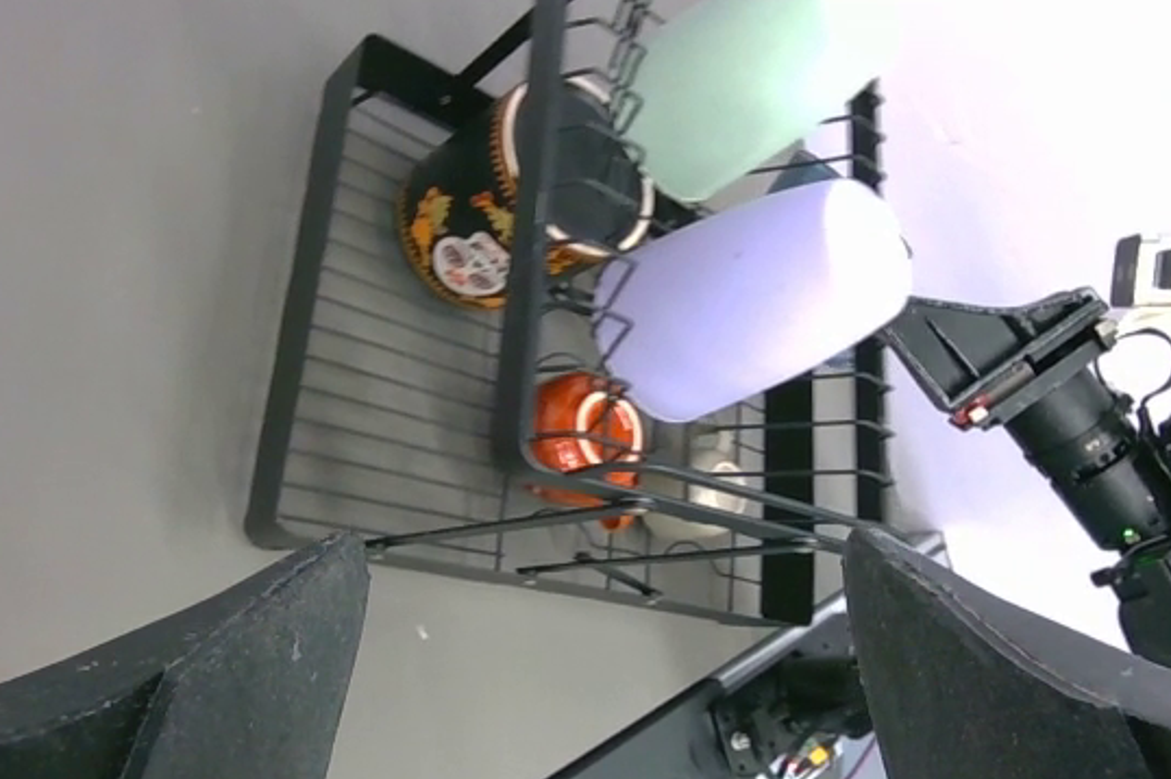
With only the camera's flash as light, would the lavender tumbler receive more flash light than the orange cup?
A. yes B. no
-> A. yes
Which is safer from a crop that removes the top part of the photo, the orange cup or the lavender tumbler?
A. the lavender tumbler B. the orange cup
-> B. the orange cup
In standard image coordinates, where y grows downward, which of the orange cup or the lavender tumbler has the larger y value?
A. the orange cup B. the lavender tumbler
-> A. the orange cup
A rangefinder aimed at the lavender tumbler accidentally measured the orange cup instead. Is the resulting reading for the lavender tumbler too high or too low?
A. too high B. too low
-> A. too high
